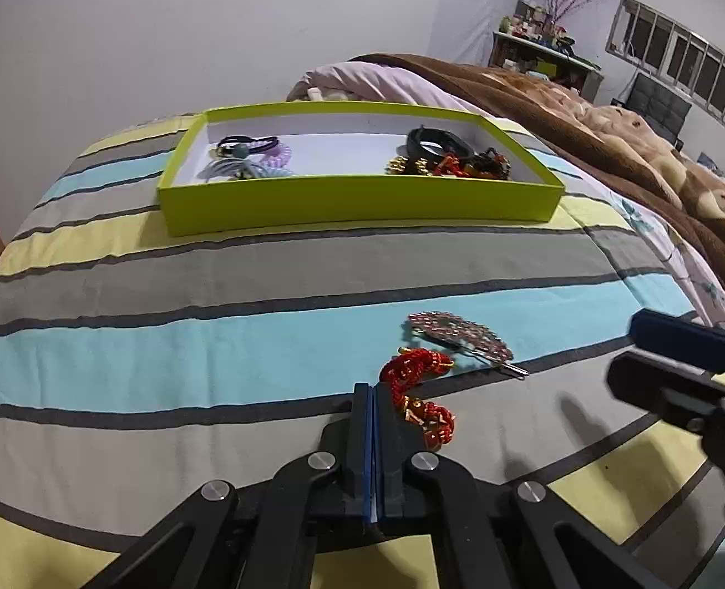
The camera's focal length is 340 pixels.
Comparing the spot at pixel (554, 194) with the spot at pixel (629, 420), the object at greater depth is the spot at pixel (554, 194).
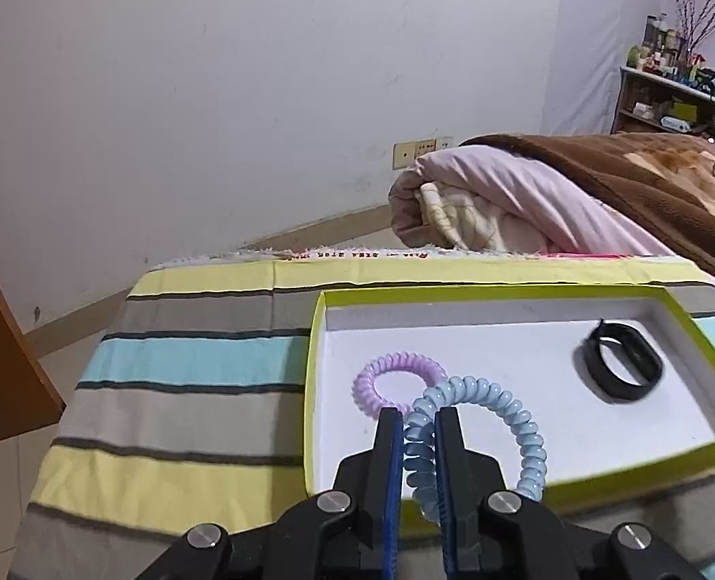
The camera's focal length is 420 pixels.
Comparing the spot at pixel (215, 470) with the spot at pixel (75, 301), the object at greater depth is the spot at pixel (75, 301).
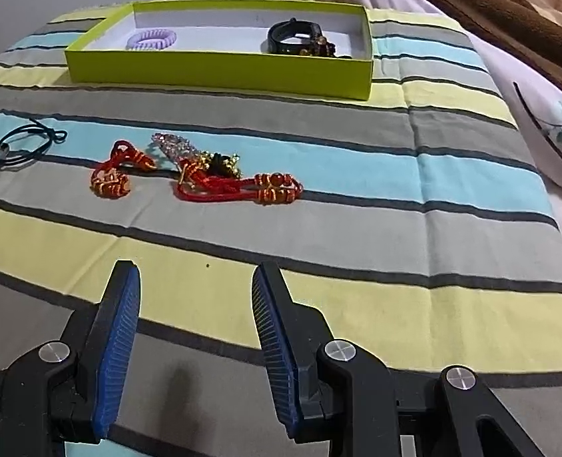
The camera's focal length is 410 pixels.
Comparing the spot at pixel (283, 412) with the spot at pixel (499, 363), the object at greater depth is the spot at pixel (499, 363).
